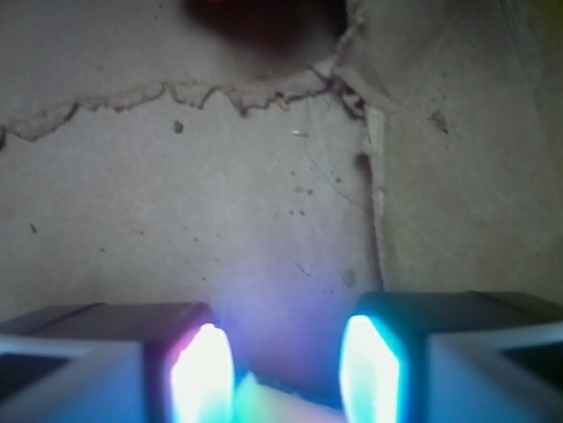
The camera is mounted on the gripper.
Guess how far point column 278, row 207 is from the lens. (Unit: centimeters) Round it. 7 cm, roughly.
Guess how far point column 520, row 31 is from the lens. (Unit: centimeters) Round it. 8 cm, roughly.
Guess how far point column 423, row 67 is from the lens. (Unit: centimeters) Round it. 7 cm, roughly.
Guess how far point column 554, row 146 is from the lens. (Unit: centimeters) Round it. 8 cm, roughly.
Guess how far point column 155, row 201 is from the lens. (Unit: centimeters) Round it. 7 cm, roughly.
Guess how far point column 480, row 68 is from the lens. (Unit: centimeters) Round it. 8 cm, roughly.
